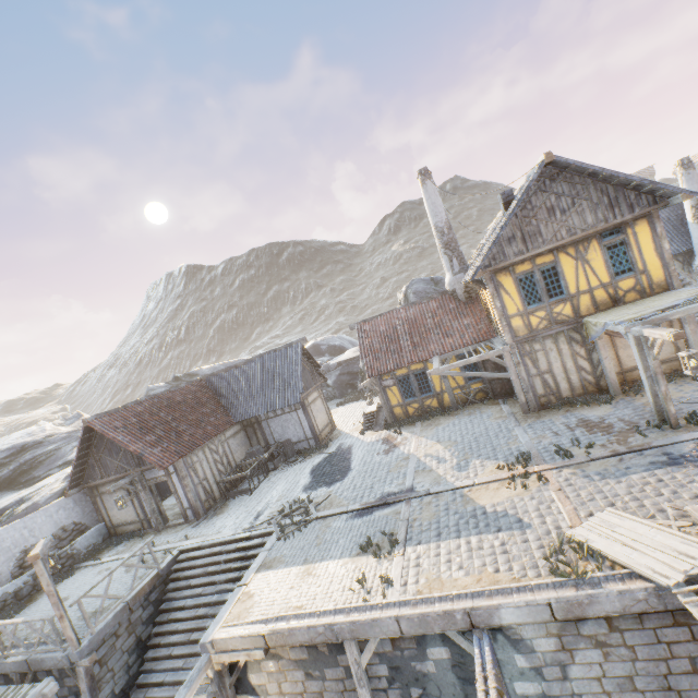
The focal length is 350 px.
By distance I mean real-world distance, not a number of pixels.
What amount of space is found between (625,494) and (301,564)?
27.5 ft

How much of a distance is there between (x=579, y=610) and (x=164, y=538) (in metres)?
15.5

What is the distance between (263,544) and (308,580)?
145 inches

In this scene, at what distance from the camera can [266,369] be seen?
20656 mm

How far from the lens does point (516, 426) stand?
1330 centimetres

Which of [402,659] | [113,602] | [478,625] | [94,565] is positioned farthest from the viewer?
[94,565]

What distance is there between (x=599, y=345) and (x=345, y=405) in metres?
18.5

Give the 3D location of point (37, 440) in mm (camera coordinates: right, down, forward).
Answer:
(-24702, 7225, 27688)

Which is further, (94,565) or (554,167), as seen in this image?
(94,565)

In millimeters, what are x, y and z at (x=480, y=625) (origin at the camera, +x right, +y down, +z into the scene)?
(2477, 5211, 6578)

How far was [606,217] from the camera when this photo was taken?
12141 mm

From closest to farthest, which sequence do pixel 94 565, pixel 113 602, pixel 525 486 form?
pixel 525 486 → pixel 113 602 → pixel 94 565

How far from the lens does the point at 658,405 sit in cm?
1015

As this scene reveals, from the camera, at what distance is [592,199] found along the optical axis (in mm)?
12156

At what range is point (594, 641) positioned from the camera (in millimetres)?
6211

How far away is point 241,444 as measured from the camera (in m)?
19.8

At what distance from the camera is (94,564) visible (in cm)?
1507

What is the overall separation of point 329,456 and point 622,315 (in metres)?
13.3

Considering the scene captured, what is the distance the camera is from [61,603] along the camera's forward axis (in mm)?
9734

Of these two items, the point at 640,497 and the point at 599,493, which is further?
the point at 599,493

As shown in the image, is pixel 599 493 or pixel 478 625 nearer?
pixel 478 625

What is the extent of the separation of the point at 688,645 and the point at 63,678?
1526 centimetres

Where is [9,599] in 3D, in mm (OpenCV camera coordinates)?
(-13339, 9828, 13703)
